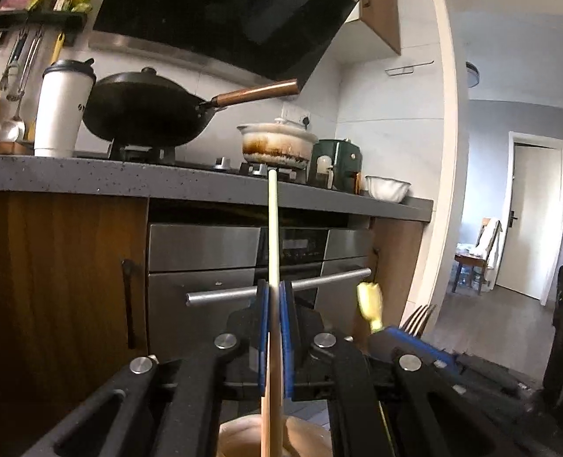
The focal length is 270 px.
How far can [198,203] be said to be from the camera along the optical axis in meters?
0.45

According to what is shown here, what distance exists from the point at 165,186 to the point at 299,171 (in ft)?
1.83

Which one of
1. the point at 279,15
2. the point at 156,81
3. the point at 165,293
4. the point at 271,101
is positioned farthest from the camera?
the point at 271,101

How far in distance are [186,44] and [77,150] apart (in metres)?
0.51

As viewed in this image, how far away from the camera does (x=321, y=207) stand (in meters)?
0.55

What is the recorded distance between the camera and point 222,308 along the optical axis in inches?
18.41

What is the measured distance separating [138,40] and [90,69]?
0.58 metres

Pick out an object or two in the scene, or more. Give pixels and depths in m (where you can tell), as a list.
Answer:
- white tumbler [59,110]: 0.236 m
- black wok [148,110]: 0.459 m
- cream holder jar [306,453]
- kitchen counter [187,177]: 0.354 m
- stained pot [275,146]: 0.757 m
- doorway [534,221]

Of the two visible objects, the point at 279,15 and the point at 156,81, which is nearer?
the point at 156,81

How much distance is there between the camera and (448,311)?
6.463 ft

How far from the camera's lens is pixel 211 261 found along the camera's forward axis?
1.431 ft

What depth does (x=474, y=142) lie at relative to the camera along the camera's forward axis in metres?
2.77

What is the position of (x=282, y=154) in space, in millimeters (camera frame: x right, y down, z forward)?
(4, -213, 763)

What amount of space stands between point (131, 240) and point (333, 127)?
1.27 m

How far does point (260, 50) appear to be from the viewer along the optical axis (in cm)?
87.2

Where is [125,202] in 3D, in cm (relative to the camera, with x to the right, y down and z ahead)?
(-21.5, -3.5, 32.8)

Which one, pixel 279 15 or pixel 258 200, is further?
pixel 279 15

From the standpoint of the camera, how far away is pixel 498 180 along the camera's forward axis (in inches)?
100.77
